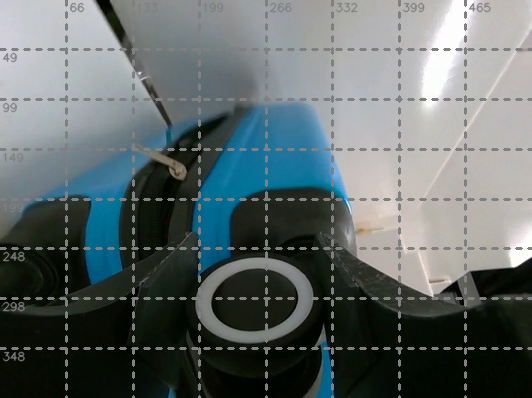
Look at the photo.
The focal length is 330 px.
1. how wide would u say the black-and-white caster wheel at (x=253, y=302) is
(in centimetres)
Approximately 4 cm.
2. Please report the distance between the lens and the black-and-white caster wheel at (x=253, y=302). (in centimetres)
Approximately 11 cm.
